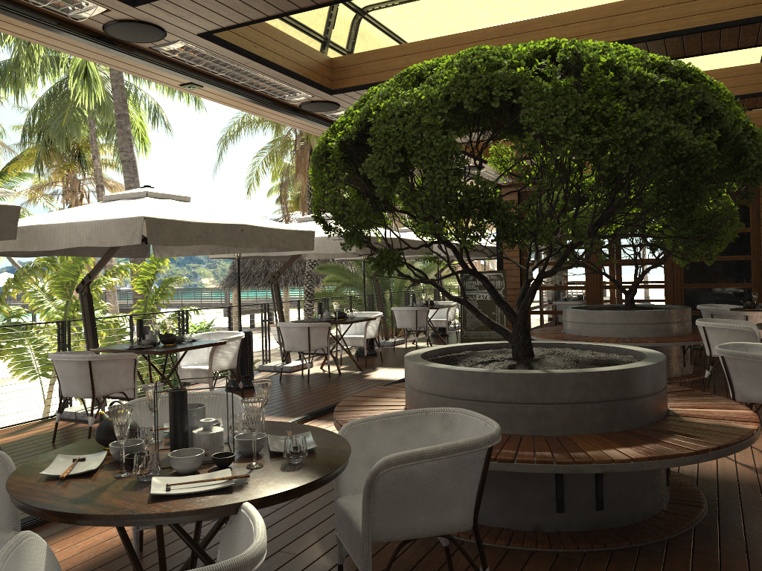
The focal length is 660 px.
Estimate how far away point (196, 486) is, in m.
2.019
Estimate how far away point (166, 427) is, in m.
2.774
